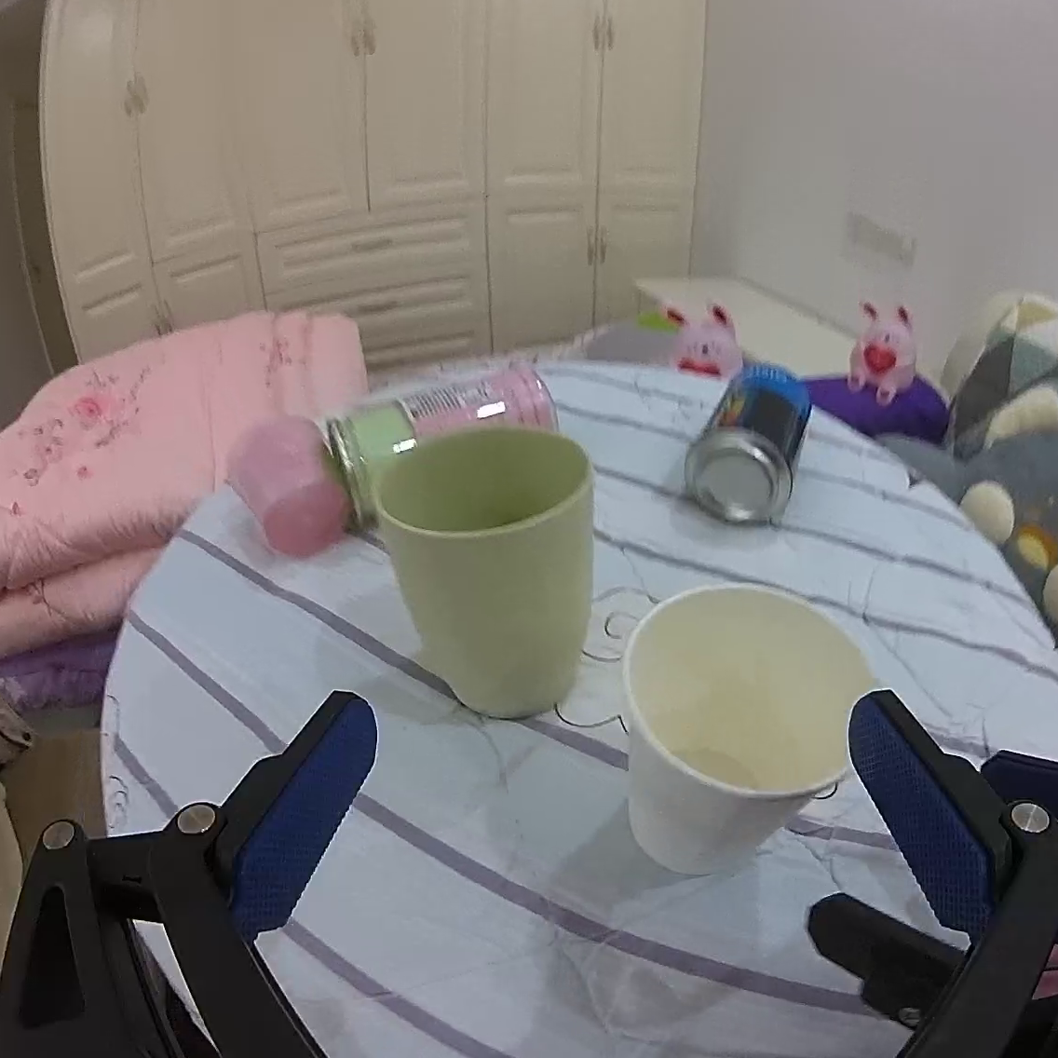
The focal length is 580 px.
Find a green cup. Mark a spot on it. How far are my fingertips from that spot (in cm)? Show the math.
Where the fingertips would meet: at (608, 682), depth ≈ 13.1 cm
Green cup: at (485, 570), depth ≈ 17.4 cm
Forward = object depth - fingertip depth = 17.4 - 13.1 = 4.3 cm
Right of the fingertips ≈ -3.8 cm
Down from the fingertips ≈ -2.3 cm
Distance = sqrt(forward^2 + right^2 + down^2) = sqrt(4.3^2 + (-3.8)^2 + (-2.3)^2) = 6.2 cm
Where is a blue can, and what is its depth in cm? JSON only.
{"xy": [752, 458], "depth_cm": 31.2}
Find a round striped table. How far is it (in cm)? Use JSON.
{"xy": [453, 952], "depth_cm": 15.0}
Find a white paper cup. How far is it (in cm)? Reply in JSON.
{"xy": [739, 728], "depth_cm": 18.8}
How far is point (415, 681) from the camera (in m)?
0.243
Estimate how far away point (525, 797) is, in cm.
20.3
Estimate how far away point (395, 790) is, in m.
0.199
